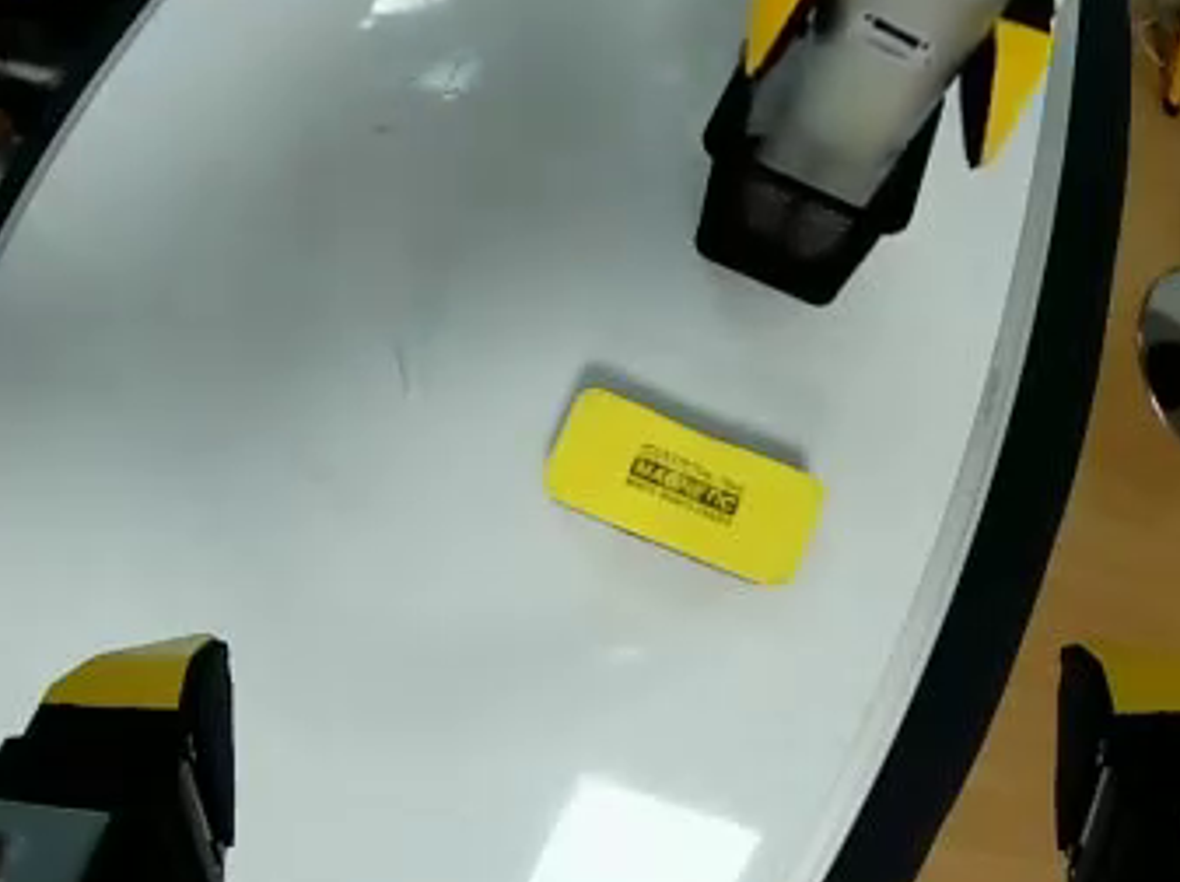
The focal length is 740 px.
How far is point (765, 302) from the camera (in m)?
0.341
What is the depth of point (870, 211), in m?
0.258
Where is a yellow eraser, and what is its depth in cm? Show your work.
Location: (733, 509)
Endpoints: (561, 438), (807, 539)
Apparent size = √((807 − 561)² + (539 − 438)²) = 266 px
True size ≈ 10.8 cm
Distance from the camera = focal length × true size ÷ apparent size = 740 × 10.8 ÷ 266 = 30.0 cm
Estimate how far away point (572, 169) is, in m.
0.359
